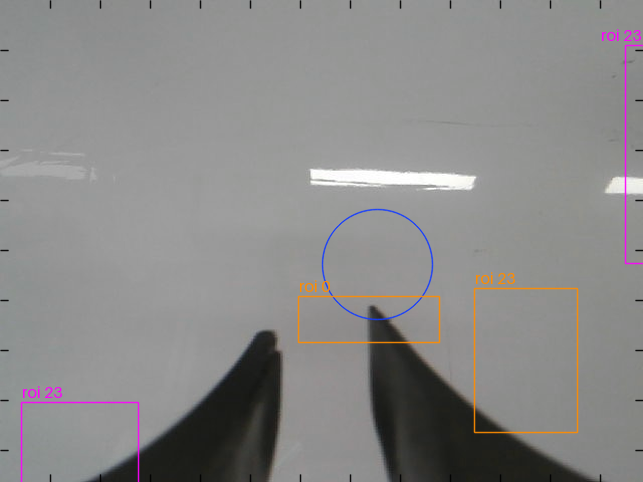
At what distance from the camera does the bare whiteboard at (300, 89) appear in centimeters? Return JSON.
{"result_cm": 39.3}
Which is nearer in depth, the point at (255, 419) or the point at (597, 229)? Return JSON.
{"result": "point at (255, 419)"}
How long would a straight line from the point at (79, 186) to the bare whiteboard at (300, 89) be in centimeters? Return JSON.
{"result_cm": 19.7}
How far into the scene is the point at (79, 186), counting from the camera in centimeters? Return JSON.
{"result_cm": 40.8}
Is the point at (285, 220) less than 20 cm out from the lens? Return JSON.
{"result": false}
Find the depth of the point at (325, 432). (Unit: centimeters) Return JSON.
{"result_cm": 40.5}
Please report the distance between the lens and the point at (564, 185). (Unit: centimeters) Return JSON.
{"result_cm": 38.2}
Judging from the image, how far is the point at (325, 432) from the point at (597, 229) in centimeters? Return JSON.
{"result_cm": 26.6}
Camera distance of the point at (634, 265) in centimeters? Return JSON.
{"result_cm": 38.0}
